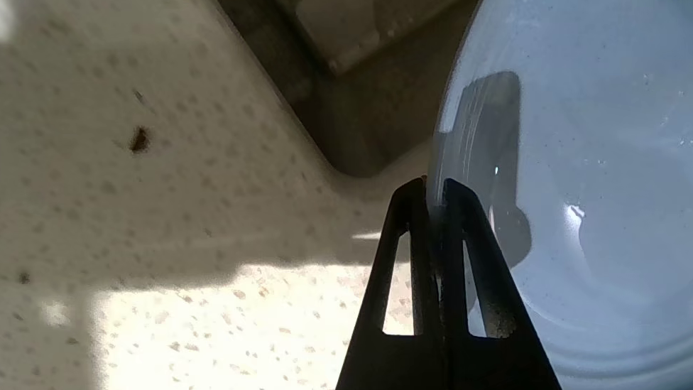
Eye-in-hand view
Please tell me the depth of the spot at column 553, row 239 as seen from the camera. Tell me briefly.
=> Roughly 15.7 cm from the viewpoint.
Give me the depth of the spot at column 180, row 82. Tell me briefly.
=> Roughly 13.7 cm.
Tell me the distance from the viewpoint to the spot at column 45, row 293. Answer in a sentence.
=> It's 15.2 cm away.
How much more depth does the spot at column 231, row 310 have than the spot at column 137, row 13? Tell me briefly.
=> Looks like 3.2 cm.
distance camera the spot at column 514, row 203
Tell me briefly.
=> Roughly 14.9 cm.
